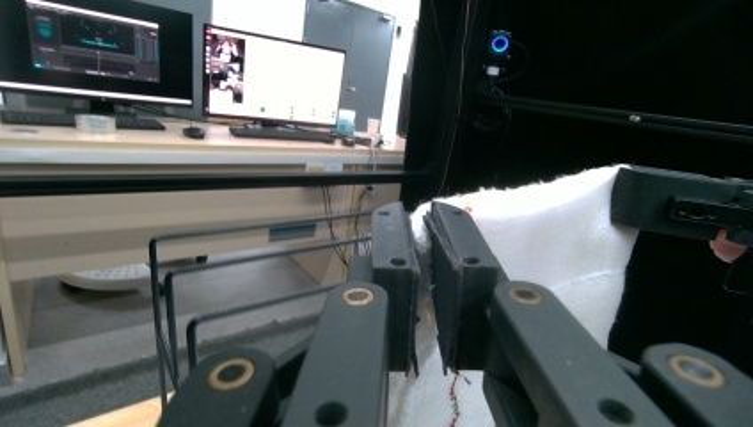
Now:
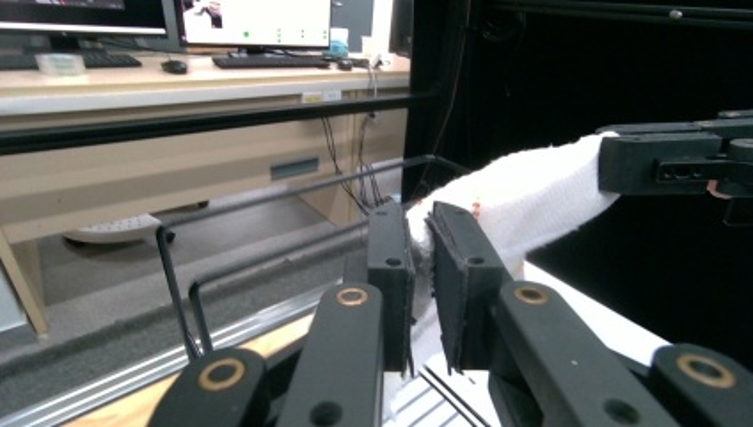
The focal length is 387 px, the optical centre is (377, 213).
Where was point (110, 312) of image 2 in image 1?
[91, 359]
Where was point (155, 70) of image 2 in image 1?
[177, 134]
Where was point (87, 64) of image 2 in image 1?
[118, 125]
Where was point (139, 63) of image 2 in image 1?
[163, 127]
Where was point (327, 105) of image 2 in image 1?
[329, 175]
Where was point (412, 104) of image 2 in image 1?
[407, 180]
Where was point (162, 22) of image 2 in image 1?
[190, 94]
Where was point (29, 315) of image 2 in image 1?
[9, 356]
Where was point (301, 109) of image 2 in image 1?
[304, 176]
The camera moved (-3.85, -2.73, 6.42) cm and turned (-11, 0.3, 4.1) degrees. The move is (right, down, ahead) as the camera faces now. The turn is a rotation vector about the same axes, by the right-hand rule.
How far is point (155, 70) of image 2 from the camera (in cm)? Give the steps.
Match in image 1: (177, 134)
Lens distortion: small
With the camera's turn undone = (177, 134) rotated by (11, -0.3, -4.1) degrees = (155, 68)
Disparity in y = 68 - 70 = -2 px, too small to triangulate
Depth by eye ~ 120.3 cm
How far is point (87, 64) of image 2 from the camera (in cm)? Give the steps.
Match in image 1: (118, 125)
Lens distortion: small
With the camera's turn undone = (118, 125) rotated by (11, -0.3, -4.1) degrees = (90, 63)
Disparity in x = 90 - 87 = 3 px, too small to triangulate
Depth by eye ~ 115.2 cm
